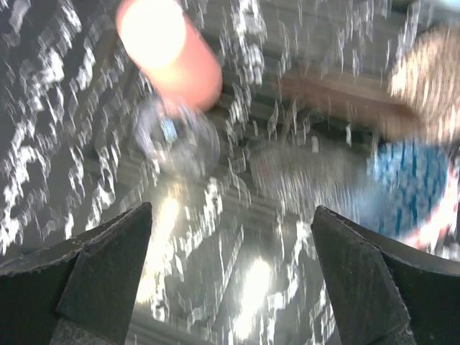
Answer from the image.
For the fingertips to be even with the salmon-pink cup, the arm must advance eighteen centimetres.
